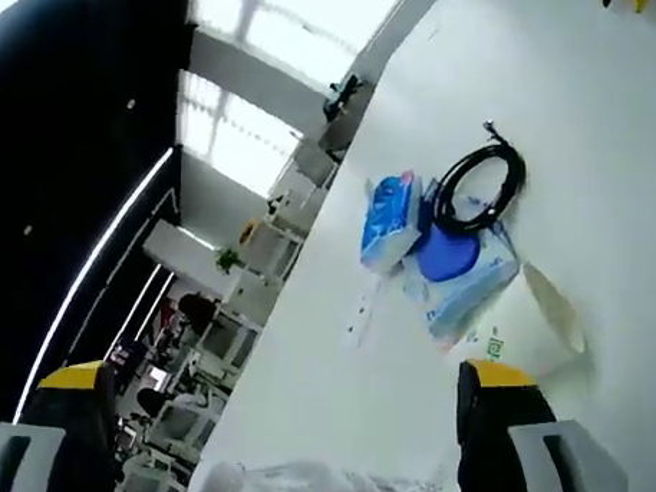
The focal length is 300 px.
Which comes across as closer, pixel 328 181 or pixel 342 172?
pixel 342 172

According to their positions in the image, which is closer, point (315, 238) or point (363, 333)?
point (363, 333)

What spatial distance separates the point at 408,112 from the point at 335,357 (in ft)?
2.279

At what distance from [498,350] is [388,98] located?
4.018ft

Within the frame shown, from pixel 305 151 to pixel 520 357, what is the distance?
9.725 feet

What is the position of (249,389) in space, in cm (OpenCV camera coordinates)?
(-21.1, 40.7, 76.1)

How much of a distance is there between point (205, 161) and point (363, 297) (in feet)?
17.680

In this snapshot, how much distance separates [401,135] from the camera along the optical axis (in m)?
0.753

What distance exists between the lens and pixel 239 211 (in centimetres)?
572.4

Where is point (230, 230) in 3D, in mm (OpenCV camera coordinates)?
(-2013, -314, 6024)

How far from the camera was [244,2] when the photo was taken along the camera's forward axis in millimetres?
2090

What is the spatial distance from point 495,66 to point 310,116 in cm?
305.3

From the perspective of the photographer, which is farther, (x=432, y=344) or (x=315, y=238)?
(x=315, y=238)

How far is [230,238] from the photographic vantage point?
241.63 inches

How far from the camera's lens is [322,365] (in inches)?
19.20

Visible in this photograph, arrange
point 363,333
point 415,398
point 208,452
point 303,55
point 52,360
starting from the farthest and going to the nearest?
point 52,360, point 303,55, point 208,452, point 363,333, point 415,398

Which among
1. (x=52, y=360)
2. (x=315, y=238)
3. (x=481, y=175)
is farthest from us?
(x=52, y=360)

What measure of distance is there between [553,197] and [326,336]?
0.429 meters

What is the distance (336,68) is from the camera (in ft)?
8.212

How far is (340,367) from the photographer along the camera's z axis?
0.430m

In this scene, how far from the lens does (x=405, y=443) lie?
0.785 ft

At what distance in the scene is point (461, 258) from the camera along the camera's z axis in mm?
301

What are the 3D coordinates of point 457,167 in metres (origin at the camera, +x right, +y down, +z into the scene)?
(0.180, -0.104, 0.379)
